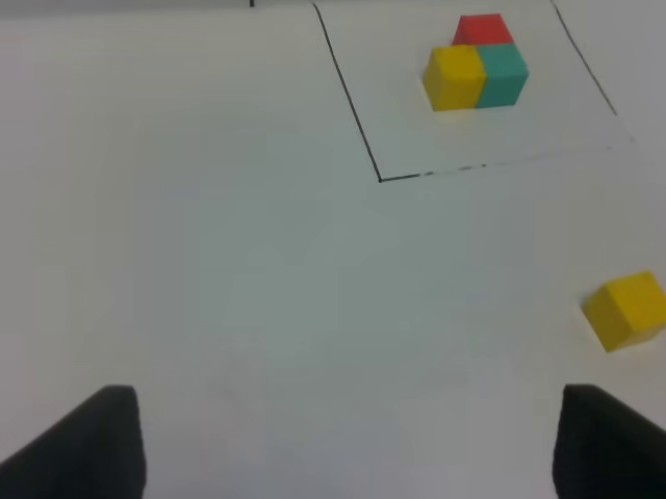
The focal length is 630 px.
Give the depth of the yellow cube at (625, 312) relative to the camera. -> Roughly 42.1 centimeters from the viewpoint.
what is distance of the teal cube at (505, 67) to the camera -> 52.9 centimeters from the camera.
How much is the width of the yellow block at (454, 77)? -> Roughly 5.5 centimeters.
